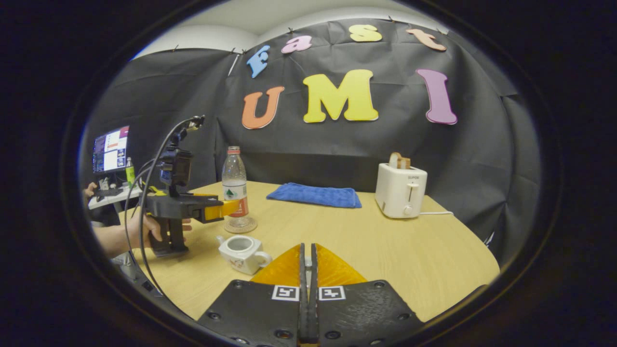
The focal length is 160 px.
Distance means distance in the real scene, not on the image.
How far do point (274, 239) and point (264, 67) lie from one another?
4.036 ft

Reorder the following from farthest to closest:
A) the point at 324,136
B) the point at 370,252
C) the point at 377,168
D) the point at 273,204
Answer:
the point at 324,136 → the point at 377,168 → the point at 273,204 → the point at 370,252

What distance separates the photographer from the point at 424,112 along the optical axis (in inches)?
16.39

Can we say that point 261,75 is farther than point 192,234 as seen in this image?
Yes

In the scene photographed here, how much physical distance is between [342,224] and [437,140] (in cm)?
51.9

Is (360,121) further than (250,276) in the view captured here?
Yes

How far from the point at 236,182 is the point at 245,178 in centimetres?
3.0

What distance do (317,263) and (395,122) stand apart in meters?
0.615

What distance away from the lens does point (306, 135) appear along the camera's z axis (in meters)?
0.722

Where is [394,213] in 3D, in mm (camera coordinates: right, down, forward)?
(249, 120, 386)

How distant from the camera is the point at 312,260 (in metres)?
0.105

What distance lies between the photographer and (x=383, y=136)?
0.546 meters

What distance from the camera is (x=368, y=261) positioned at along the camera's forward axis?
0.748 ft

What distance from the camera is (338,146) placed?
657 mm

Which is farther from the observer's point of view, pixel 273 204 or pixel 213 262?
pixel 273 204

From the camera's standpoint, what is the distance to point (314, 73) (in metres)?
0.650

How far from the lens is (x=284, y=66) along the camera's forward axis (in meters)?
0.747

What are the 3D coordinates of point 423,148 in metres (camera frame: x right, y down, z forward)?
(0.451, -0.128, 0.472)

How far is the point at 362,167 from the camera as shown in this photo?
2.053ft

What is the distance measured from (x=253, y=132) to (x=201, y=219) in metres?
0.795

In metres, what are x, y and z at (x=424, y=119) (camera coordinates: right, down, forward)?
(0.448, -0.253, 0.427)

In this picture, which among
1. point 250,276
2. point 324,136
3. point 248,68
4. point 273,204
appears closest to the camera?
point 250,276

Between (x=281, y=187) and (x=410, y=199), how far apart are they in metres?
0.537
